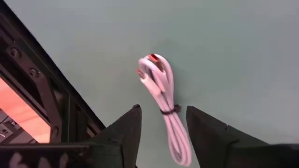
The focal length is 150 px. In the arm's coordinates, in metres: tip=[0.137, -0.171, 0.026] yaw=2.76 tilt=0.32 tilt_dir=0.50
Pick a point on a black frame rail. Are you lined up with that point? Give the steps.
Black frame rail: at (42, 94)
Going straight down, the gripper lands at: (167, 97)
Error right in the picture ≈ -0.110 m
Error up in the picture ≈ -0.003 m
Picture right, in the arm's axes = (cos(yaw), sin(yaw)) = (cos(2.76), sin(2.76)) = (-0.928, 0.372)
Picture up, in the arm's axes = (-sin(yaw), cos(yaw)) = (-0.372, -0.928)
Move = error right × picture right + error up × picture up = -0.110 × (-0.928, 0.372) + (-0.003) × (-0.372, -0.928) = (0.103, -0.038) m
New position = tip + move = (0.137, -0.171) + (0.103, -0.038) = (0.240, -0.209) m
Distance to move = √(0.103² + (-0.038)²) = 0.110 m
Lined up (within 0.02 m)? 0.110 ≥ 0.02, so no
